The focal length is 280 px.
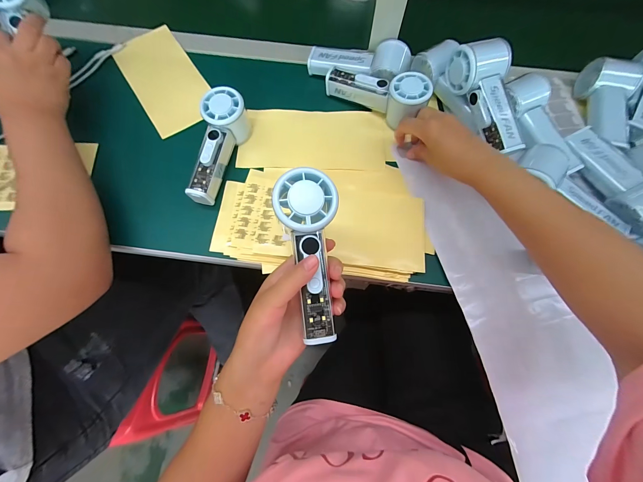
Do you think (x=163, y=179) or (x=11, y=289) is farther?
(x=163, y=179)

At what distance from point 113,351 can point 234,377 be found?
368mm

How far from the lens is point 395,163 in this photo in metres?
0.414

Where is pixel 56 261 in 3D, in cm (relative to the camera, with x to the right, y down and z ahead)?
(-27.5, 2.1, 29.0)

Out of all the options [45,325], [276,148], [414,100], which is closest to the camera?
[45,325]

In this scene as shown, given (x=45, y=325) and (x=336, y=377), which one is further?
(x=336, y=377)

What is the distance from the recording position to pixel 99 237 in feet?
1.083

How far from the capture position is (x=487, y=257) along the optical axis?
1.185 ft

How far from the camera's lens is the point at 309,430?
40.6 cm

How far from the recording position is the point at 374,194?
1.305ft

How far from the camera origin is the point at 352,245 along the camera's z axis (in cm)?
37.4

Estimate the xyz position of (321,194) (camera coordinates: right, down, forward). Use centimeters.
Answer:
(0.0, -4.1, 24.4)

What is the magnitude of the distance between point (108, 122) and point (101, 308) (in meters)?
0.298

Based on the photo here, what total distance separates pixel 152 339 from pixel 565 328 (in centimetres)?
63.9

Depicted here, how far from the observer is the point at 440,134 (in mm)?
334

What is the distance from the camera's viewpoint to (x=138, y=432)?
0.602 metres

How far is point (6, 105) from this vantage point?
0.321 m

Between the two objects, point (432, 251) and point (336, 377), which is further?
point (336, 377)

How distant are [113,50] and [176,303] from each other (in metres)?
0.462

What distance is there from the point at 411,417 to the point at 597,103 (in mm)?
556

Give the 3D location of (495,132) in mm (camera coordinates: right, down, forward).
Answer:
(227, -141, 365)

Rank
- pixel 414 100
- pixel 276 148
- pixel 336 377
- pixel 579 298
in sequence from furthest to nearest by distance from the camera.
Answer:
pixel 336 377 > pixel 276 148 > pixel 414 100 > pixel 579 298

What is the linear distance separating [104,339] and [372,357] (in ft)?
1.500
